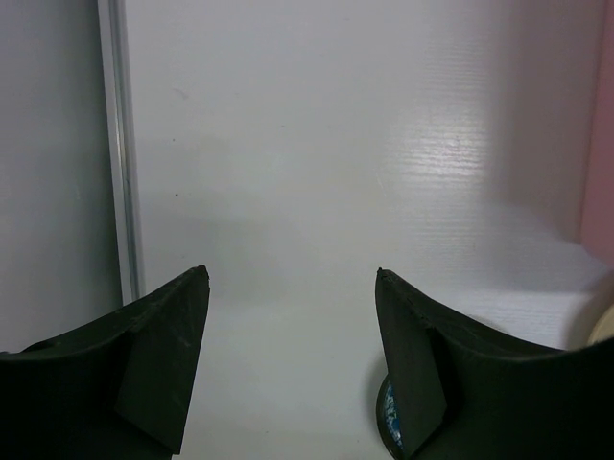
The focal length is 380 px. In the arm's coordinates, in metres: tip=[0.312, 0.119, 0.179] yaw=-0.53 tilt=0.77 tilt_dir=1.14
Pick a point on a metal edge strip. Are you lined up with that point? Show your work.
Metal edge strip: at (118, 138)
Where the gripper would land if lowered straight down: (320, 230)
Error right in the image ≈ -0.172 m
Error up in the image ≈ 0.079 m
Image right, in the arm's axes = (cos(yaw), sin(yaw)) = (cos(-0.53), sin(-0.53)) = (0.863, -0.506)
Image up, in the arm's axes = (-sin(yaw), cos(yaw)) = (0.506, 0.863)
Move = error right × image right + error up × image up = -0.172 × (0.863, -0.506) + 0.079 × (0.506, 0.863) = (-0.108, 0.155) m
Target = tip + move = (0.312, 0.119) + (-0.108, 0.155) = (0.204, 0.274) m
Distance to move = √((-0.108)² + 0.155²) = 0.189 m
Lined up (within 0.02 m)? 0.189 ≥ 0.02, so no
